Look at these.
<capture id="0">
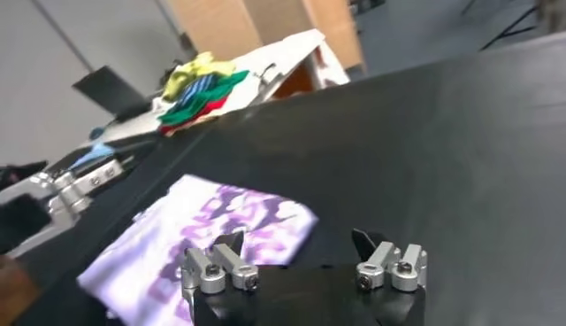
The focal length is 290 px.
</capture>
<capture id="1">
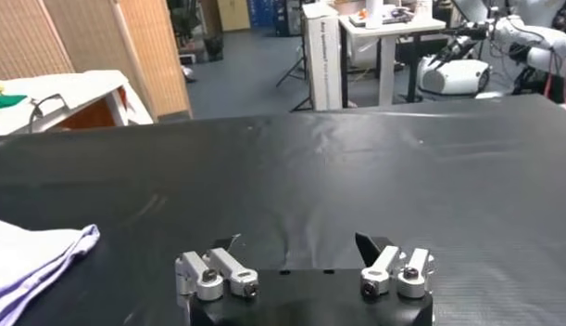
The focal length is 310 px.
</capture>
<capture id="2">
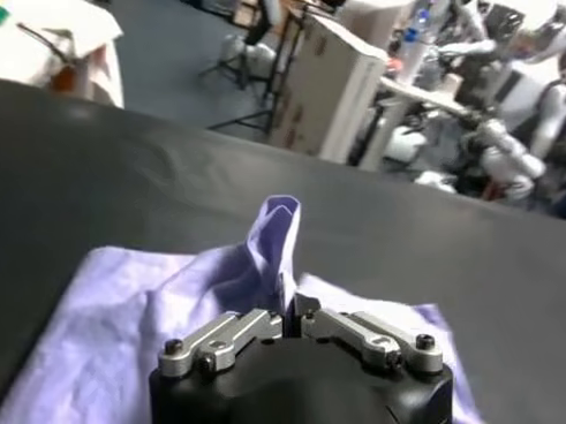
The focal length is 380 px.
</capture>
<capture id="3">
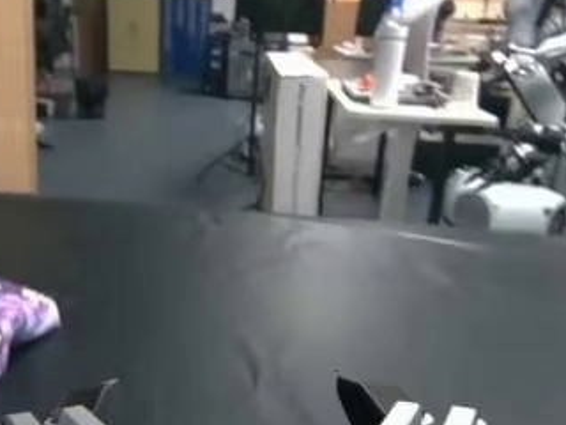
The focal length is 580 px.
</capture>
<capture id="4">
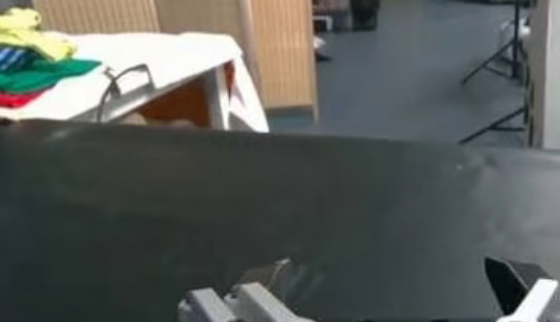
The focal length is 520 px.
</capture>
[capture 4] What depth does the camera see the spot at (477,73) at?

129.4 inches

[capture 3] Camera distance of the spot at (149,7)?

291.9 inches

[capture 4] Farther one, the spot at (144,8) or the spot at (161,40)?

the spot at (144,8)

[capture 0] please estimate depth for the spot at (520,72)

13.4 inches

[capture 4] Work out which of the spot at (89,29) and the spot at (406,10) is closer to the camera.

the spot at (89,29)

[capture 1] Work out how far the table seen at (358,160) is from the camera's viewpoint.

16.5 inches

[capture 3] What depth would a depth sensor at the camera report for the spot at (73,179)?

132.2 inches

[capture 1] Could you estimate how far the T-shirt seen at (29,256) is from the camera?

11.7 inches

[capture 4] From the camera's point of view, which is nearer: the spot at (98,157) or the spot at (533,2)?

the spot at (98,157)

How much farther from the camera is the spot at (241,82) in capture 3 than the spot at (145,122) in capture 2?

230.1 inches

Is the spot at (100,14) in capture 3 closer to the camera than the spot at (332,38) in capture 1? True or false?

false

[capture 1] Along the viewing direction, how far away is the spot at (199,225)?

13.7 inches

